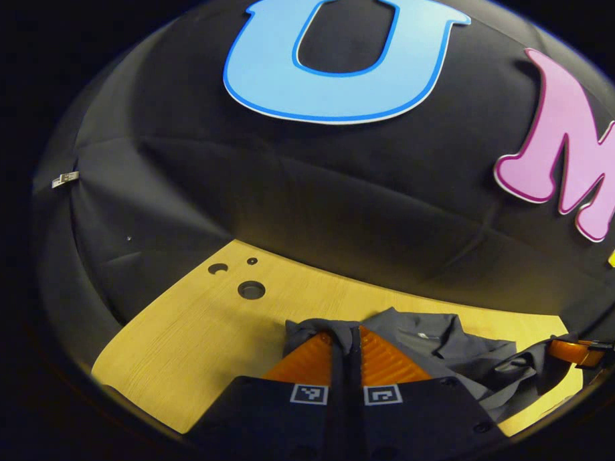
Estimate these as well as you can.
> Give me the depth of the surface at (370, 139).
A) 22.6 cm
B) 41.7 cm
A
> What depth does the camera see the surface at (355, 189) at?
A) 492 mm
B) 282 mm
B
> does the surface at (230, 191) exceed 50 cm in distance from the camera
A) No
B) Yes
A
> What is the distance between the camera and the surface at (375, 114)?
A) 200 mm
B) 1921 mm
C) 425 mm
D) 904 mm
A
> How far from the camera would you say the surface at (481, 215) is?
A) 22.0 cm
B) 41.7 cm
A
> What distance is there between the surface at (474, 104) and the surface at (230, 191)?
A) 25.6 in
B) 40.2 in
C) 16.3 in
C
